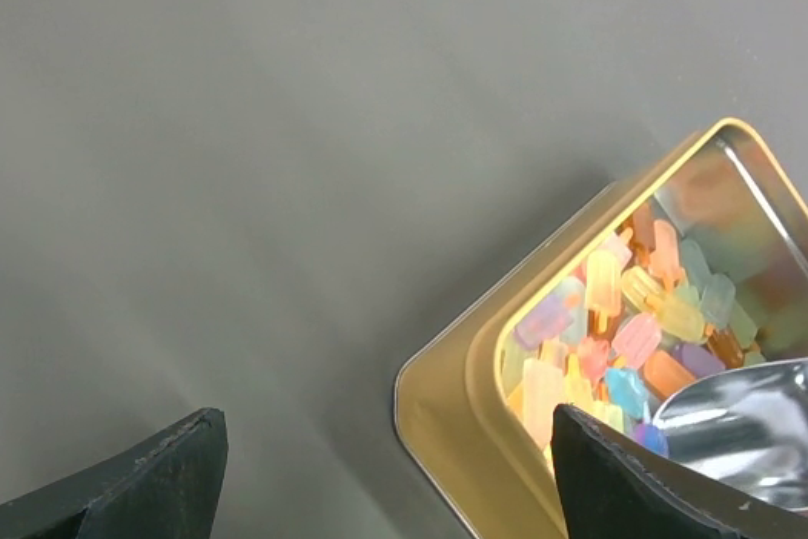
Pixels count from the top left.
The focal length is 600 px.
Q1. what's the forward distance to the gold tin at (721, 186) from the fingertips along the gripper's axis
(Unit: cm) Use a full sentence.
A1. Along the gripper's pointing direction, the gold tin at (721, 186) lies ahead of the fingertips by 14 cm.

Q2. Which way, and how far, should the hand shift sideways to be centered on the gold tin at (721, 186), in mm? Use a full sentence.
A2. The off-center distance of the gold tin at (721, 186) from the gripper centerline is 143 mm right.

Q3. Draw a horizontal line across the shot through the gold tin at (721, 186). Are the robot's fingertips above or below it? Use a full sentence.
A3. In the shot, the robot's fingertips are below the gold tin at (721, 186).

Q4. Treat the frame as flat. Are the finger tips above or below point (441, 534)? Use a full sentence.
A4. The finger tips appear above point (441, 534) in the frame.

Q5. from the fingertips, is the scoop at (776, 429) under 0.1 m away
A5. No.

